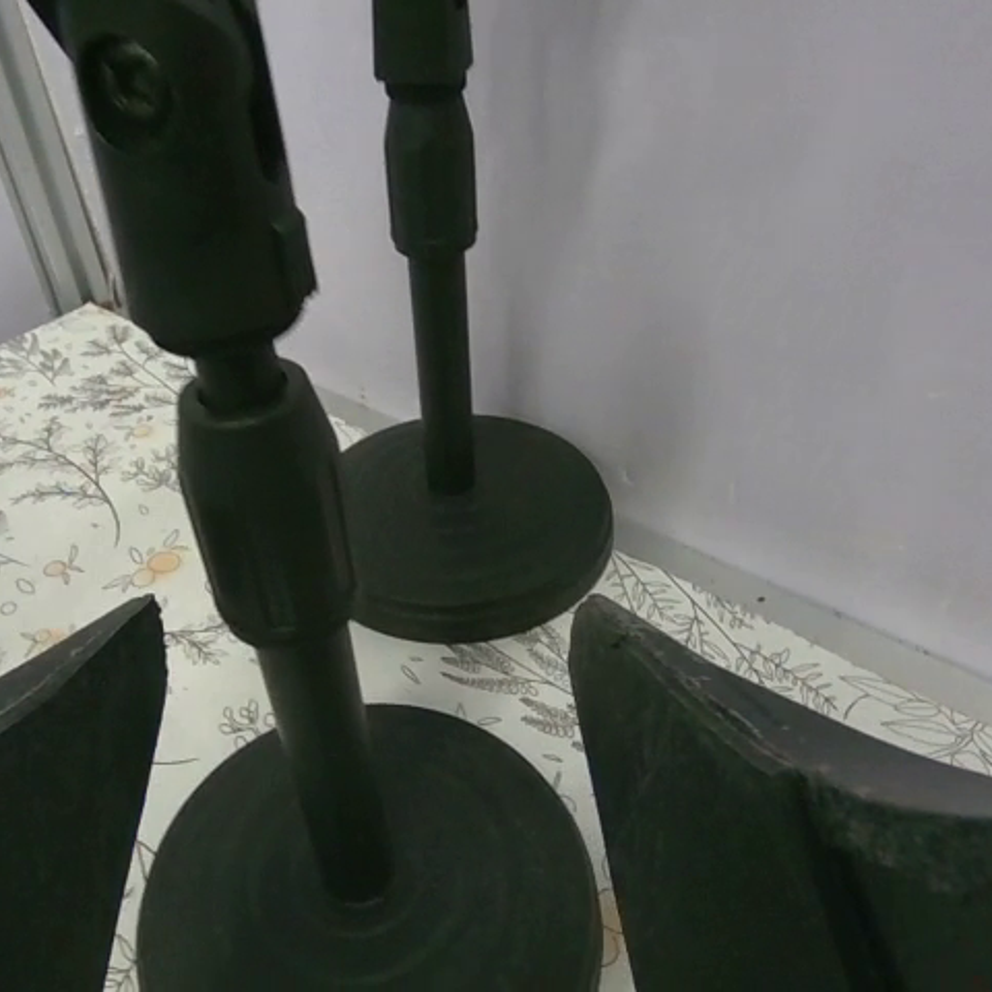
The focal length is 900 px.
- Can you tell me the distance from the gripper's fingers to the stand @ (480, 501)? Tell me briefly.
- The distance separating the stand @ (480, 501) from the fingertips is 16.6 centimetres.
